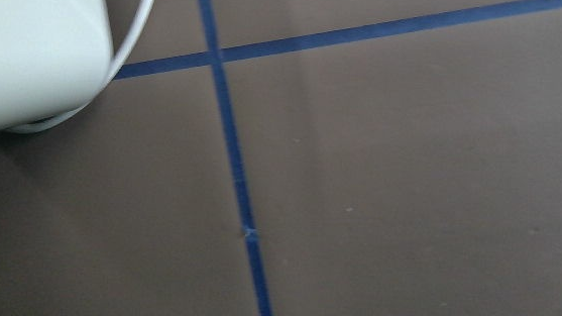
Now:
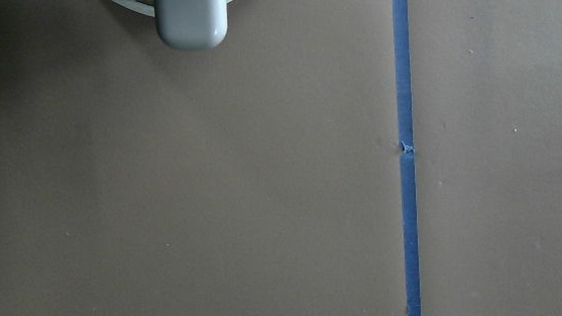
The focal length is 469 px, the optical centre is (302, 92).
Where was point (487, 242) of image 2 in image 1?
[337, 314]
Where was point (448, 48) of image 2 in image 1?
[274, 140]
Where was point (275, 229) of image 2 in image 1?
[144, 307]
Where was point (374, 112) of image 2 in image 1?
[215, 201]
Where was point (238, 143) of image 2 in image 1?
[102, 235]
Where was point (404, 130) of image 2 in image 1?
[244, 216]
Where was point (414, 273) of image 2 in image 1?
out of view
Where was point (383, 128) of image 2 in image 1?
[225, 215]
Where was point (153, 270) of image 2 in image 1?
out of view
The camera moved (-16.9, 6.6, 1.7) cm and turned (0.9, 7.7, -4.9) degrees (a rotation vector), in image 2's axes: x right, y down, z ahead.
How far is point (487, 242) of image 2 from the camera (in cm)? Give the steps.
Same point in image 1: (337, 314)
Lens distortion: small
Without the rotation = (337, 314) rotated by (-0.9, -7.7, 4.9) degrees = (254, 323)
Disparity in x = 254 - 487 = -233 px
Pixels from centre = 254 - 302 = -48 px
Depth = (focal length × move right - pixels from centre × move ahead) / disparity = (469 × (-16.9) - (-48) × 1.7) / (-233) = (-7926.1 - (-81.6)) / (-233) = -7844.5 / (-233) = 33.7 cm
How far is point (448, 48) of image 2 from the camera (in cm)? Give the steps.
Same point in image 1: (274, 140)
Lens distortion: small
Without the rotation = (274, 140) rotated by (-0.9, -7.7, 4.9) degrees = (205, 143)
Disparity in x = 205 - 448 = -243 px
Pixels from centre = 205 - 302 = -97 px
Depth = (focal length × move right - pixels from centre × move ahead) / disparity = (469 × (-16.9) - (-97) × 1.7) / (-243) = (-7926.1 - (-164.9)) / (-243) = -7761.2 / (-243) = 31.9 cm
